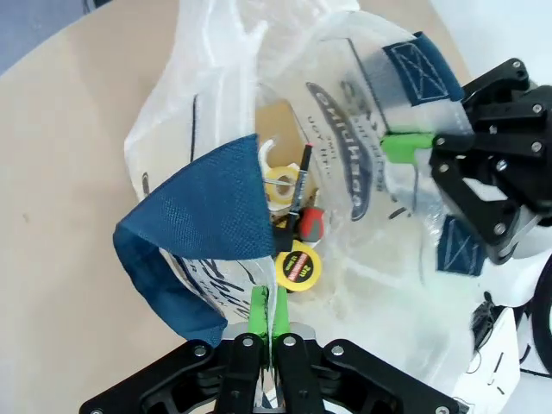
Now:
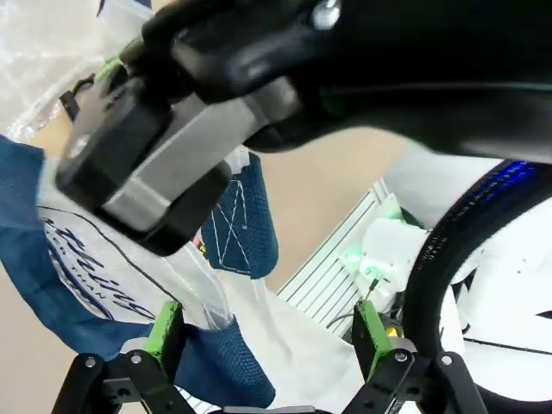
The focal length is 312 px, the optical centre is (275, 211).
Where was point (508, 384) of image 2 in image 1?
out of view
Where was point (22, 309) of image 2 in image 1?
[141, 307]
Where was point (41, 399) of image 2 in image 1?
hidden
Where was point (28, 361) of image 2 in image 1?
[136, 355]
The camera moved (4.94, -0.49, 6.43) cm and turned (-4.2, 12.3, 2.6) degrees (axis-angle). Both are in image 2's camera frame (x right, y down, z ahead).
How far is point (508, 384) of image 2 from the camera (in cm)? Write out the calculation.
Same point in image 1: out of view, so can't triangulate
Depth ~ 140.2 cm
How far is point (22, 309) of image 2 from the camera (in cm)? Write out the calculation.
Same point in image 1: (141, 307)
Lens distortion: too large to triangulate
Depth ~ 25.6 cm
